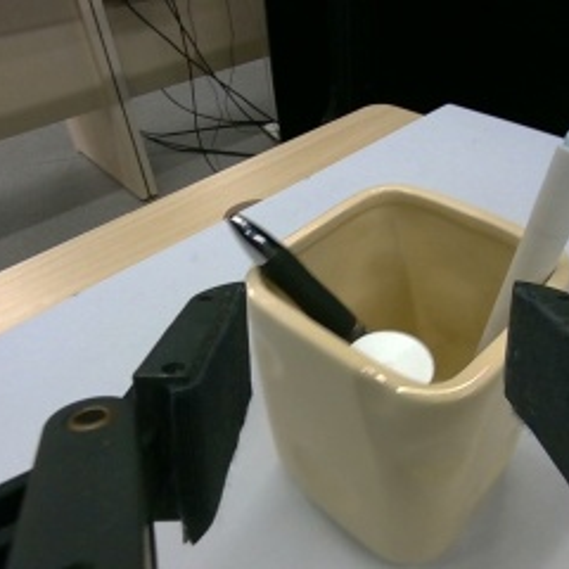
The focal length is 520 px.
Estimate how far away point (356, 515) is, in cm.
18.2
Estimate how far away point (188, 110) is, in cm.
223.3
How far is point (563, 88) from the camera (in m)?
0.940
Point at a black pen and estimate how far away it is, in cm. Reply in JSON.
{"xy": [297, 283], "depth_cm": 16.4}
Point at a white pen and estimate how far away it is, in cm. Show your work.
Pixel: (551, 224)
Edges: (524, 234), (563, 250)
Span in the image = sqrt((563 - 524)**2 + (250 - 234)**2) = 42 px
True span ~ 1.2 cm
Distance from the camera = focal length * true span / span in the image = 520 * 1.2 / 42 = 14.9 cm
